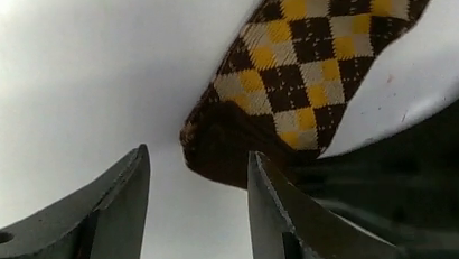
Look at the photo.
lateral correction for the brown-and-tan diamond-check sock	right
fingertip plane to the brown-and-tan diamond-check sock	7.9 cm
